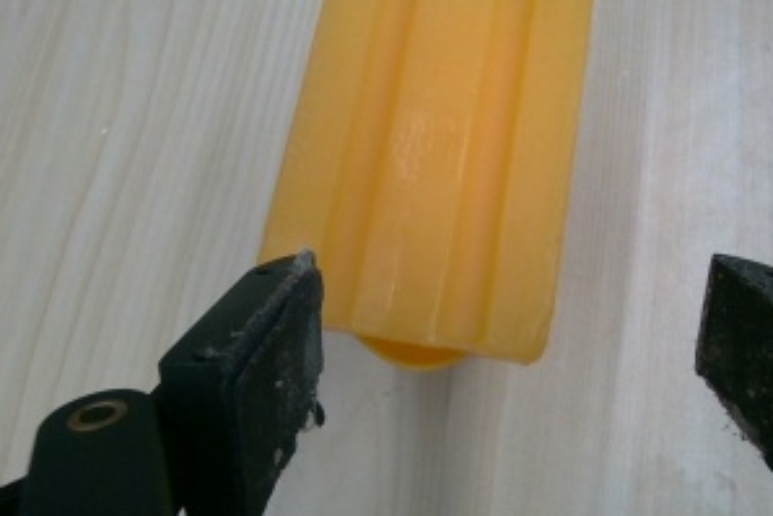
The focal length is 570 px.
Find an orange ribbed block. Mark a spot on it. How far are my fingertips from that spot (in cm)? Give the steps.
Where the fingertips would meet: pixel (509, 291), depth ≈ 11.4 cm
Orange ribbed block: pixel (421, 190), depth ≈ 13.4 cm
Ahead = object depth - fingertip depth = 13.4 - 11.4 = 2.0 cm
Right of the fingertips ≈ -1.9 cm
Down from the fingertips ≈ -2.3 cm
Total distance = √(ahead² + right² + down²) = √(2.0² + (-1.9)² + (-2.3)²) = 3.6 cm
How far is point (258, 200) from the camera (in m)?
0.230
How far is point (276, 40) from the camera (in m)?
0.247
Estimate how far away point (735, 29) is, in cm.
23.6
